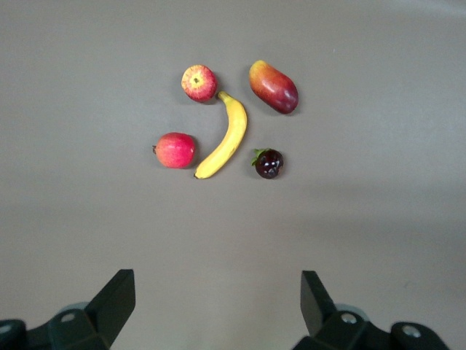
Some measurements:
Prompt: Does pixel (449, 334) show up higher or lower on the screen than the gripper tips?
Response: Lower.

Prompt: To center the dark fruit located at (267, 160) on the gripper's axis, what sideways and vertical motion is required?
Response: 7.4 cm right, then 6.1 cm up.

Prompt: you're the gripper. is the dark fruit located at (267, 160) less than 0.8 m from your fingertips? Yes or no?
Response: Yes.

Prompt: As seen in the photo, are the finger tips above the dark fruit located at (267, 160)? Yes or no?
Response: No.

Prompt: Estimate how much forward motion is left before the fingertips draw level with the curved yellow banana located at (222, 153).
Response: 43.0 cm.

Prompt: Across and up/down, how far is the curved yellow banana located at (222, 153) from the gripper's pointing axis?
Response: 1.7 cm left, then 7.6 cm up.

